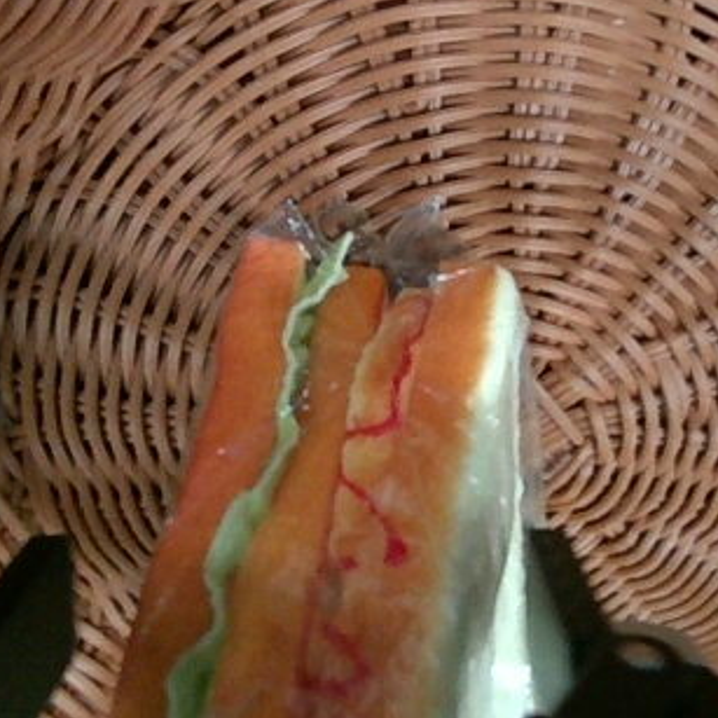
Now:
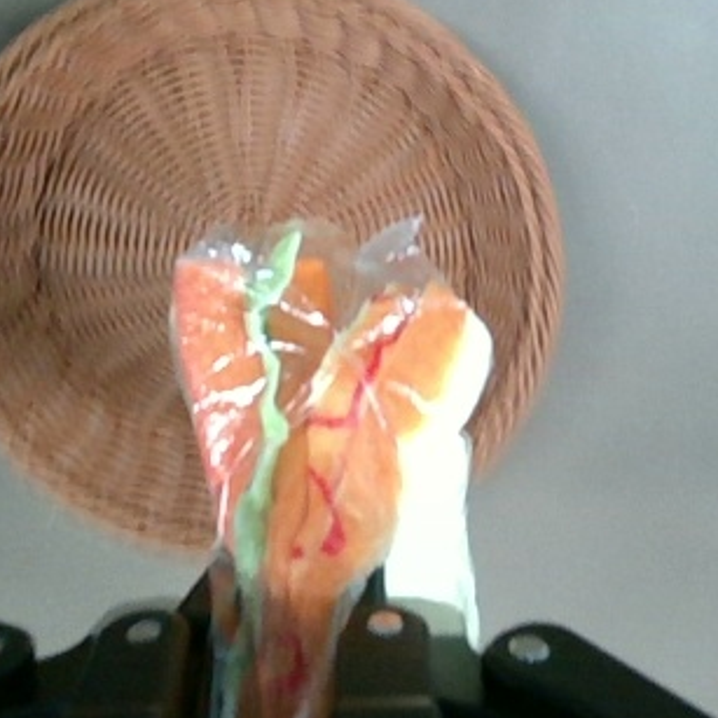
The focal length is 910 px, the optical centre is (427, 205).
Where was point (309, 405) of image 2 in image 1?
moved
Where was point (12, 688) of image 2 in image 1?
on the gripper
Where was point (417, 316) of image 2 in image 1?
moved
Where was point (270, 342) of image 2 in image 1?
moved
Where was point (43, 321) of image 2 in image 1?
out of view
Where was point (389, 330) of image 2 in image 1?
moved
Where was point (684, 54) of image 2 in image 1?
out of view
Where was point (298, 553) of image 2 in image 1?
moved
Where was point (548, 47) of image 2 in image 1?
out of view
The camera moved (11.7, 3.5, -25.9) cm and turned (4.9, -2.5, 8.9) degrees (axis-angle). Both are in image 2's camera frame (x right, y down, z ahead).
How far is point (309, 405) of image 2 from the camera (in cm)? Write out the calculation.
Match in image 1: it moved, so can't triangulate
Depth by eye ~ 14.1 cm
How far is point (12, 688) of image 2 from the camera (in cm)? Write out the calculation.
Match in image 1: it moves with the camera, so can't triangulate
Depth by eye ~ 10.1 cm
